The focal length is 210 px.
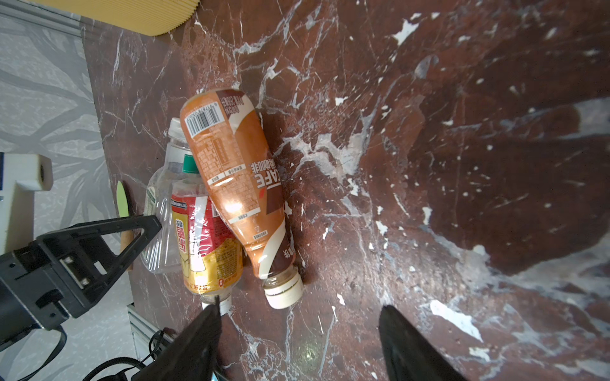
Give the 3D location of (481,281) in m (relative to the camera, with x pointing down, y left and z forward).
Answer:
(0.045, -0.100, 0.116)

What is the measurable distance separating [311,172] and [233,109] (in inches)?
2.89

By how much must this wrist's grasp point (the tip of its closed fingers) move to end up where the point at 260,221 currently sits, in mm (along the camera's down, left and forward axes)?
(-30, 26, 67)

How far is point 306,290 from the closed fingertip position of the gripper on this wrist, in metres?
0.105

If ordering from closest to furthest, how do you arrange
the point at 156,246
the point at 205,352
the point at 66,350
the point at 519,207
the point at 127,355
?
the point at 205,352, the point at 519,207, the point at 156,246, the point at 66,350, the point at 127,355

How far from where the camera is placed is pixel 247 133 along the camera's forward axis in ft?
0.520

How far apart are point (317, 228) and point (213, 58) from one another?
20.2 cm

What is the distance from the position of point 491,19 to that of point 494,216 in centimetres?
8.9

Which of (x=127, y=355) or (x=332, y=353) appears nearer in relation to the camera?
(x=332, y=353)

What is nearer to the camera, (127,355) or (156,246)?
(156,246)

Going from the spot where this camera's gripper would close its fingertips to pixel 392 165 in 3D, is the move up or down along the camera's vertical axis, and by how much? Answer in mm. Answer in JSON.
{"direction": "up", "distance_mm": 66}

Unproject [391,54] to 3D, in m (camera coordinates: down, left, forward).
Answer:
(-0.078, -0.056, 0.128)

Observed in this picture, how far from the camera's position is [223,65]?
0.731 ft

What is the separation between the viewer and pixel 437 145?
12.0cm

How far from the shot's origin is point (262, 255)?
6.59 inches

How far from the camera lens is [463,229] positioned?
0.118m

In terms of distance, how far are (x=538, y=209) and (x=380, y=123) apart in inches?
3.36

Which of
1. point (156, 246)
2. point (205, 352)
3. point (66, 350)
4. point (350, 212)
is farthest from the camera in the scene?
point (66, 350)

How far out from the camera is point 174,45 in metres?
0.275

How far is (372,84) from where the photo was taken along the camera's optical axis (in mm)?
137

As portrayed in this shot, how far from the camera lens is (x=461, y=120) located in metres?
0.113

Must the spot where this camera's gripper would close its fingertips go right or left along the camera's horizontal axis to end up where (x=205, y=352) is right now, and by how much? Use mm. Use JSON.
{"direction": "left", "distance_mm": 33}

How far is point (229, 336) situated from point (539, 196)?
0.330m

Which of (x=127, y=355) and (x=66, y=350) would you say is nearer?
(x=66, y=350)

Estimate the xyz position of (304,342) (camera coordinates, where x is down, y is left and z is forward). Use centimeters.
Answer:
(13.3, -0.7, 20.3)

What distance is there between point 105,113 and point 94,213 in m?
0.263

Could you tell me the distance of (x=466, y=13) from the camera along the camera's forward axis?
0.106m
